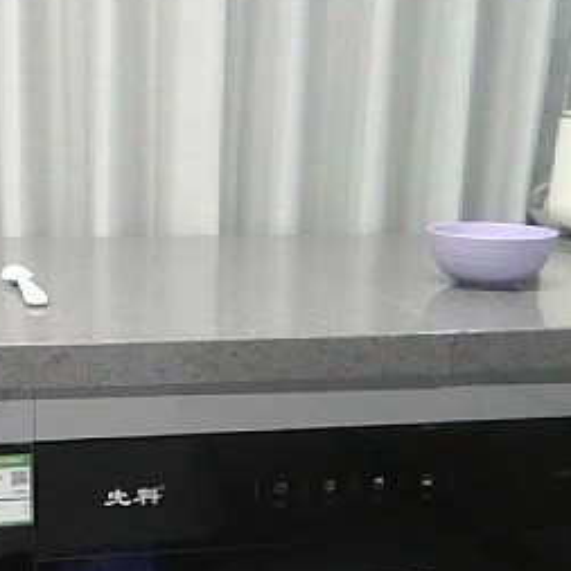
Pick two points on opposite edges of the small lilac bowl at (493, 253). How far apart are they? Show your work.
Actual size ≈ 11.3 cm
Edges: (434, 253), (549, 253)
Size in the image = 549 - 434 = 115 px
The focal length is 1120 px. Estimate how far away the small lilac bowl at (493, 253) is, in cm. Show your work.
Depth = focal length · actual size / size in the image = 1120 · 11.3 / 115 = 110.1 cm
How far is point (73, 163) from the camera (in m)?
1.530
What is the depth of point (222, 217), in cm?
155.5
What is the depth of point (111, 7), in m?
1.446
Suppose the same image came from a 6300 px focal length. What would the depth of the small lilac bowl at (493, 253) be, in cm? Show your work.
Depth = focal length · actual size / size in the image = 6300 · 11.3 / 115 = 619.0 cm
